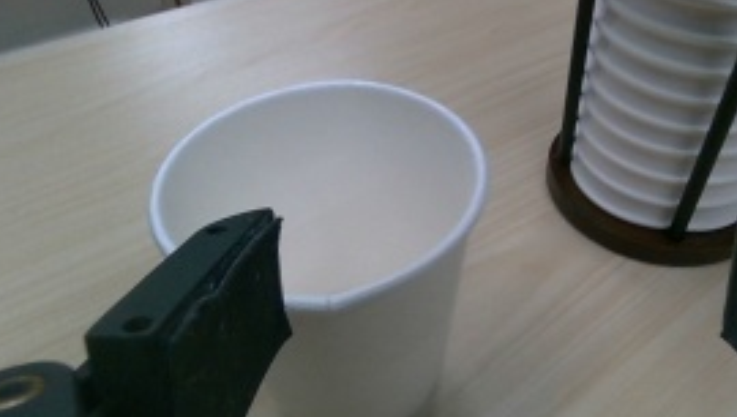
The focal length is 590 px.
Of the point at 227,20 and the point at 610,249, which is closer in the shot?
the point at 610,249

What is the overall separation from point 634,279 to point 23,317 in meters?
0.247

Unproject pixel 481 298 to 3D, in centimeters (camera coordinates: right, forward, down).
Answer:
(4.7, 23.9, 3.7)

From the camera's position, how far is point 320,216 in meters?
0.209

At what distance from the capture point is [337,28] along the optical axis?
427 mm

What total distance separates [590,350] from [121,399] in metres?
0.188

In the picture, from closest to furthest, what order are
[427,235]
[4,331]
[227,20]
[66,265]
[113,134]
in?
1. [427,235]
2. [4,331]
3. [66,265]
4. [113,134]
5. [227,20]

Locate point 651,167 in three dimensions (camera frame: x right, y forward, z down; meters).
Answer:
(0.114, 0.226, -0.017)

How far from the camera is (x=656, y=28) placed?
0.628ft

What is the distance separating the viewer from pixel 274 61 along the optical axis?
1.295 feet

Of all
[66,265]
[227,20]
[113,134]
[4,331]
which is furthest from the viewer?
[227,20]

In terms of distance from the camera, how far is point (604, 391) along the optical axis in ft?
0.668

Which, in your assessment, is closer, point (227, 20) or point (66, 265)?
point (66, 265)

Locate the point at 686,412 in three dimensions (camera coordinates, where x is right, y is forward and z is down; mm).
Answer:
(111, 194, 72)

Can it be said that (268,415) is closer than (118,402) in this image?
No

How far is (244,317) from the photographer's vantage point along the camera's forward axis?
0.086 meters

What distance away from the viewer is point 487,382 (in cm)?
21.1

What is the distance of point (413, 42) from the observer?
40.5 centimetres

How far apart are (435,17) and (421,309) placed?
1.076 feet

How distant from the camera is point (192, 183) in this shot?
0.176 meters

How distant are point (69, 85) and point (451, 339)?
290 mm

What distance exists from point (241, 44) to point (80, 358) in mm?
246
